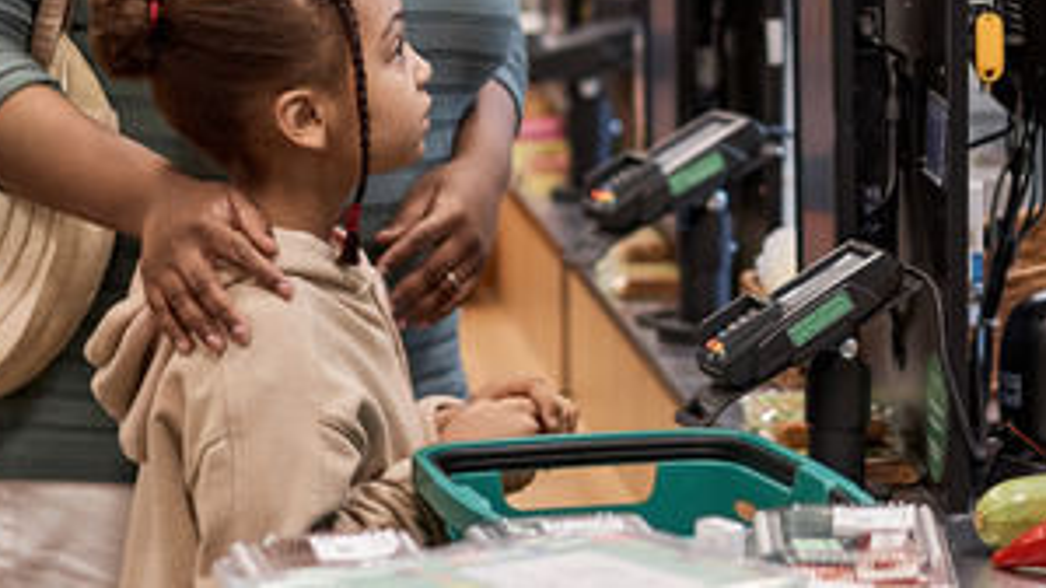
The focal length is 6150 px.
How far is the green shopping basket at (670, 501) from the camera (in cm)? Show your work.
Edge pixels: (415, 490), (859, 484)
Physical span ≈ 30.5 cm
Span in pixels = √((859 - 415)² + (490 - 484)²) = 444 px
Distance = focal length · physical span / span in pixels = 6150 · 30.5 / 444 = 422.5 cm
